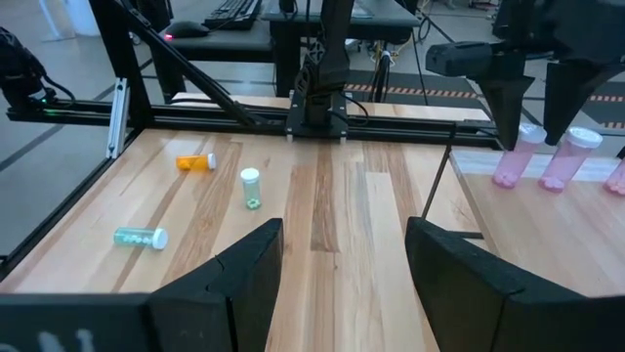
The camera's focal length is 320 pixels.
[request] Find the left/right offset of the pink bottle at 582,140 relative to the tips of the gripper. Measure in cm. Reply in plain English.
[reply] The horizontal offset in the image from the tool tip to the pink bottle at 582,140 is 22.4 cm to the right.
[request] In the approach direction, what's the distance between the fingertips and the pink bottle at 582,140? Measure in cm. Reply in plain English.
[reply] Along where the gripper points, the separation between its tips and the pink bottle at 582,140 is 17.5 cm.
